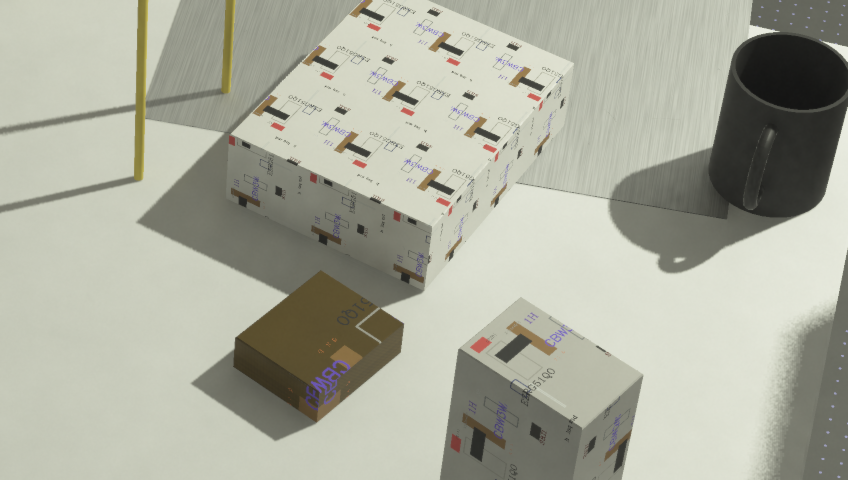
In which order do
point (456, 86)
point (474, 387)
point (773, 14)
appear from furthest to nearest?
point (773, 14) > point (456, 86) > point (474, 387)

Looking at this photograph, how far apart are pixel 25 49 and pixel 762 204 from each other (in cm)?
55.9

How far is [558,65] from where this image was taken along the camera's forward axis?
79.64 inches

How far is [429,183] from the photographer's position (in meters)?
1.920

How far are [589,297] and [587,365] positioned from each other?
26.3 cm

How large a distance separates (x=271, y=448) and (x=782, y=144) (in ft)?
1.429

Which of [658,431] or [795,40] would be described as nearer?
[658,431]

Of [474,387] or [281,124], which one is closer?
[474,387]

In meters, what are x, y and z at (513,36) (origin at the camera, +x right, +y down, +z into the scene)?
(0.069, -0.156, 2.140)

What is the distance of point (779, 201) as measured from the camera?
200.7 centimetres

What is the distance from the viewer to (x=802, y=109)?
2050 mm

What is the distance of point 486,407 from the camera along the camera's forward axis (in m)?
1.696

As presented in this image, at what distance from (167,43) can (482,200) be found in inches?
11.61

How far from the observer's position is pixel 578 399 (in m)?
1.663

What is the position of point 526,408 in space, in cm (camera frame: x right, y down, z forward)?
(6.2, 10.1, 167.1)

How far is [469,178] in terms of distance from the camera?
192.7cm

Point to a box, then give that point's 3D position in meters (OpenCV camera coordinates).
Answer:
[399,135], at (-0.017, -0.073, 1.953)

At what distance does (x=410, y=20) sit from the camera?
6.709 feet
